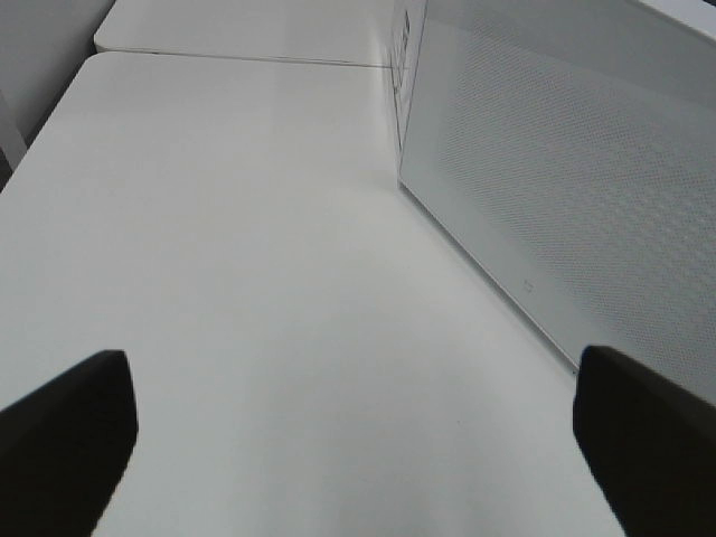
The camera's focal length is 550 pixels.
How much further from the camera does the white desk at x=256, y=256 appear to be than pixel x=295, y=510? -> approximately 13.7 cm
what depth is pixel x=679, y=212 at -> approximately 30.2 cm
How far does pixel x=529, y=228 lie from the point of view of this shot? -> approximately 40.6 cm
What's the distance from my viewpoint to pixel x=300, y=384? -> approximately 39.2 cm
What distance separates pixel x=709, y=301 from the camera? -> approximately 30.3 cm
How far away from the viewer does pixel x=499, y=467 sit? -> approximately 35.9 cm
